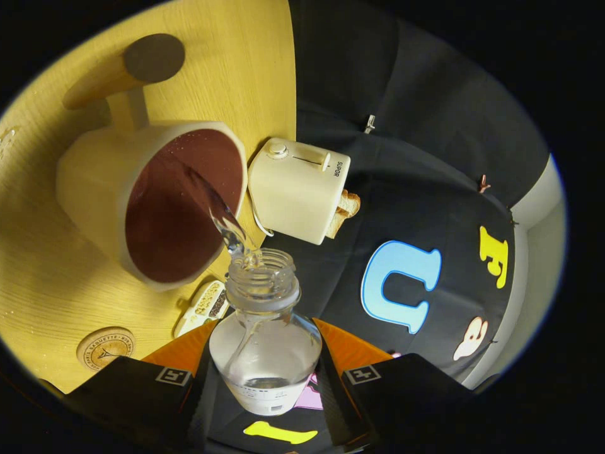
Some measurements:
(1) Find the distance between the bottle seen at (264,344) and the camera. [centimeters] Number only.
Solution: 8.7
(2) Distance of point (284,214) from the lens (centimeters)? Number only.
Solution: 39.8
(3) Length of the straight line joining point (284,214) and the bottle seen at (264,344) (centimeters)? Number only.
Solution: 32.6
(4) What is the Euclidean distance between point (288,198) and point (422,209) (centimeters)? Number only.
Solution: 64.0
(5) Quick check: how far is point (426,321) from point (293,132) (centimeters)? Number only.
Solution: 81.9
(6) depth check: point (422,209) vs point (159,117), which is farther
Solution: point (422,209)
(7) Identify the one closer to the camera: point (293,132) or point (288,198).
Solution: point (288,198)
